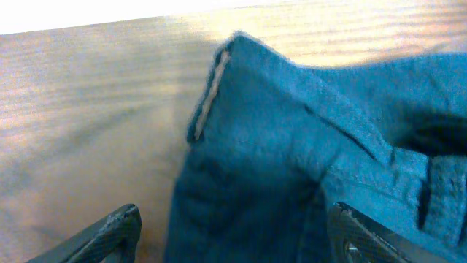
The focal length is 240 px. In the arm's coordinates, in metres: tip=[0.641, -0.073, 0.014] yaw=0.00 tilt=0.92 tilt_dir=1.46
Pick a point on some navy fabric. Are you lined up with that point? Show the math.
Navy fabric: pixel (322, 136)
Going straight down, the gripper lands at: (228, 219)
Error right in the picture ≈ 0.043 m
Error up in the picture ≈ 0.037 m
Picture right, in the arm's axes = (cos(yaw), sin(yaw)) = (cos(0.00), sin(0.00)) = (1.000, 0.000)
Picture up, in the arm's axes = (-sin(yaw), cos(yaw)) = (0.000, 1.000)
Move = error right × picture right + error up × picture up = 0.043 × (1.000, 0.000) + 0.037 × (0.000, 1.000) = (0.043, 0.037) m
Goal = tip + move = (0.641, -0.073) + (0.043, 0.037) = (0.684, -0.036) m
Length of the move = √(0.043² + 0.037²) = 0.057 m
Lined up (within 0.02 m)? 0.057 ≥ 0.02, so no
